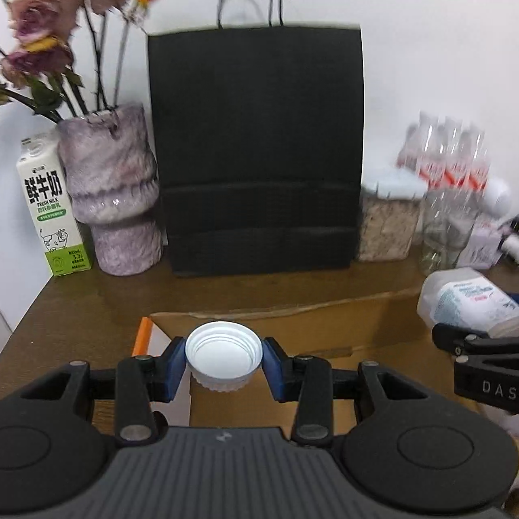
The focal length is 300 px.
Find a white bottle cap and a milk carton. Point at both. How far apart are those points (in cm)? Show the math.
White bottle cap: at (224, 352), depth ≈ 14.2 cm
Milk carton: at (40, 168), depth ≈ 35.9 cm
Difference in the image plane ≈ 32.6 cm
Depth difference = 35.9 - 14.2 = 21.7 cm
Straight-line distance = √(difference in the image plane² + depth difference²) = √(32.6² + 21.7²) = 39.2 cm
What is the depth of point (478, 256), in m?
0.36
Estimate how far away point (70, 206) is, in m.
0.40
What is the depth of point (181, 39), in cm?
26.8
